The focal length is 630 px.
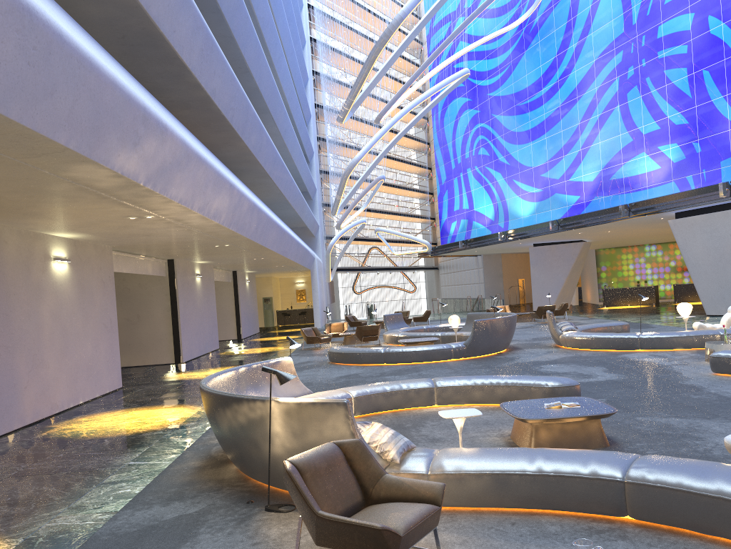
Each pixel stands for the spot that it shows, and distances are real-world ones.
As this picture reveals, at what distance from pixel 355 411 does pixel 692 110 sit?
21.5 m

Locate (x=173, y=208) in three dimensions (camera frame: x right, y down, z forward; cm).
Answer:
(-309, -141, 1017)

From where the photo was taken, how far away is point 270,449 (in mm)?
5668

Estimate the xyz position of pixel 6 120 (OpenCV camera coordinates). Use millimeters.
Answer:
(-2858, -1398, 5041)

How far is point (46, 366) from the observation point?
38.7 ft

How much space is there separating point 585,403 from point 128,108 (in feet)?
20.3

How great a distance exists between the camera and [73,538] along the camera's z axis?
17.5 ft

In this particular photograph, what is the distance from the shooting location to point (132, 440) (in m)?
9.13

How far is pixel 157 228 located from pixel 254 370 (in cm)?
504

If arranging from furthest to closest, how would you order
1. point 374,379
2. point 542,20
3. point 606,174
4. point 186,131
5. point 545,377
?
point 542,20
point 606,174
point 374,379
point 186,131
point 545,377

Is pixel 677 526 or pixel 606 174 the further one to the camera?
pixel 606 174

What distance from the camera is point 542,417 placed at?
690 centimetres

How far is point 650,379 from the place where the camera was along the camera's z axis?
1108 cm

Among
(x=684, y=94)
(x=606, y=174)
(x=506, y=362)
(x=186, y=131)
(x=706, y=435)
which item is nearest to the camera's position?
(x=706, y=435)

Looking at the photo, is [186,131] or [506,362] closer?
[186,131]

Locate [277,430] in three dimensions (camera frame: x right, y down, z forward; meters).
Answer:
(-0.80, 1.22, 5.74)

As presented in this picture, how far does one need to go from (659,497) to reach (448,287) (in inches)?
2280

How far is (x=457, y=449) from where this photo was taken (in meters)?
5.64

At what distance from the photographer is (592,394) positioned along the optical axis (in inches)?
396

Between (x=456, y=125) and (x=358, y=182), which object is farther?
(x=456, y=125)

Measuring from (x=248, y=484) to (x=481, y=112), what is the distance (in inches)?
1451

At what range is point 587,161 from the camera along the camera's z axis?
30453 millimetres

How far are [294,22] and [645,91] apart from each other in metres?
18.7
